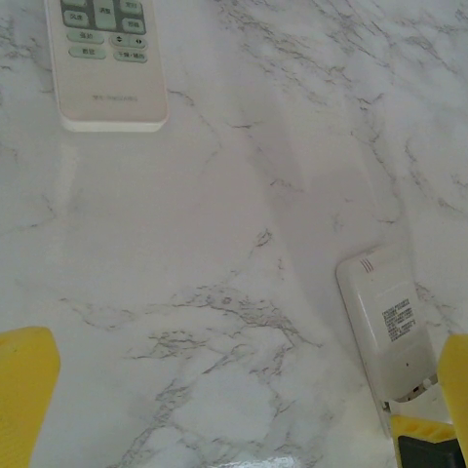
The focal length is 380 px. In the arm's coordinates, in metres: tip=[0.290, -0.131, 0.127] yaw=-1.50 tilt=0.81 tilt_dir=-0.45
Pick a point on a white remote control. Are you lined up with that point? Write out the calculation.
White remote control: pixel (108, 78)
Going straight down, the gripper lands at: (146, 321)
Error right in the picture ≈ -0.029 m
Error up in the picture ≈ 0.119 m
Picture right, in the arm's axes = (cos(yaw), sin(yaw)) = (cos(-1.50), sin(-1.50)) = (0.071, -0.997)
Picture up, in the arm's axes = (-sin(yaw), cos(yaw)) = (0.997, 0.071)
Move = error right × picture right + error up × picture up = -0.029 × (0.071, -0.997) + 0.119 × (0.997, 0.071) = (0.117, 0.037) m
Goal = tip + move = (0.290, -0.131) + (0.117, 0.037) = (0.407, -0.094) m
Distance to move = √(0.117² + 0.037²) = 0.123 m
Lined up (within 0.02 m)? 0.123 ≥ 0.02, so no
